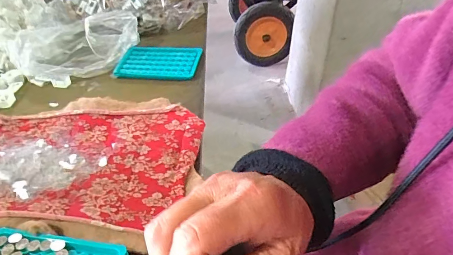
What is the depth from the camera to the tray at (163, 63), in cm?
58.2
